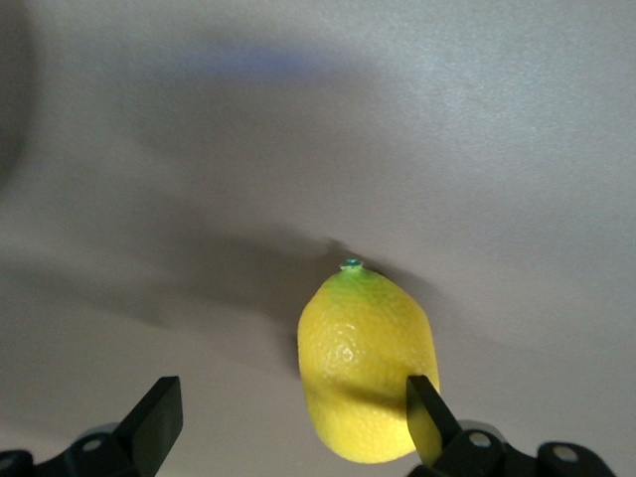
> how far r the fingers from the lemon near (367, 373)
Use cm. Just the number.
3.8
